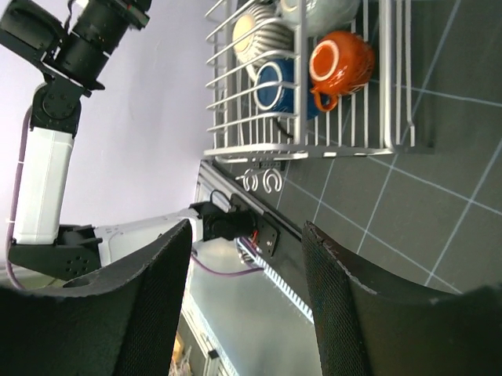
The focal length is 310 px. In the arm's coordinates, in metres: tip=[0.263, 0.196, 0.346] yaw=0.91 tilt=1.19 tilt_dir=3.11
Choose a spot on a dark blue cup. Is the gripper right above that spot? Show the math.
Dark blue cup: at (271, 98)
Spot straight below the gripper: (496, 201)
Offset right in the picture ≈ -0.241 m
Offset up in the picture ≈ 0.146 m
Picture right, in the arm's axes = (cos(yaw), sin(yaw)) = (cos(0.91), sin(0.91)) = (0.614, 0.790)
Picture up, in the arm's axes = (-sin(yaw), cos(yaw)) = (-0.790, 0.614)
Move = offset right × picture right + offset up × picture up = -0.241 × (0.614, 0.790) + 0.146 × (-0.790, 0.614) = (-0.263, -0.101) m
Goal = tip + move = (0.263, 0.196) + (-0.263, -0.101) = (0.000, 0.095) m
Length of the move = √((-0.263)² + (-0.101)²) = 0.282 m
Lined up (within 0.02 m)? 0.282 ≥ 0.02, so no
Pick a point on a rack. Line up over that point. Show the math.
Rack: at (370, 121)
Spot straight below the gripper: (496, 201)
Offset right in the picture ≈ -0.158 m
Offset up in the picture ≈ 0.112 m
Picture right, in the arm's axes = (cos(yaw), sin(yaw)) = (cos(0.91), sin(0.91)) = (0.614, 0.790)
Picture up, in the arm's axes = (-sin(yaw), cos(yaw)) = (-0.790, 0.614)
Move = offset right × picture right + offset up × picture up = -0.158 × (0.614, 0.790) + 0.112 × (-0.790, 0.614) = (-0.185, -0.056) m
Goal = tip + move = (0.263, 0.196) + (-0.185, -0.056) = (0.078, 0.140) m
Length of the move = √((-0.185)² + (-0.056)²) = 0.193 m
Lined up before the move (within 0.02 m)? 0.193 ≥ 0.02, so no
